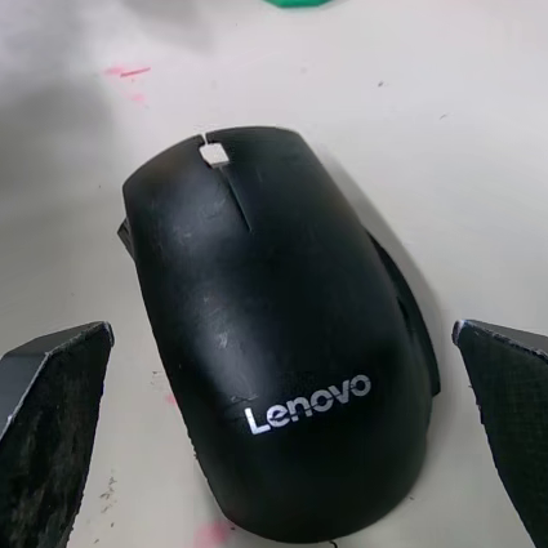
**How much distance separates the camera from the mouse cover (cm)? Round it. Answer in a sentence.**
The depth of the mouse cover is 12 centimeters.

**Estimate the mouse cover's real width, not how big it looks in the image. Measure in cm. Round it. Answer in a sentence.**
The width across the mouse cover works out to 7 centimeters.

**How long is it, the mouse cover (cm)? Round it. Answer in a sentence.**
Judging from the image, the mouse cover is about 12 centimeters long.

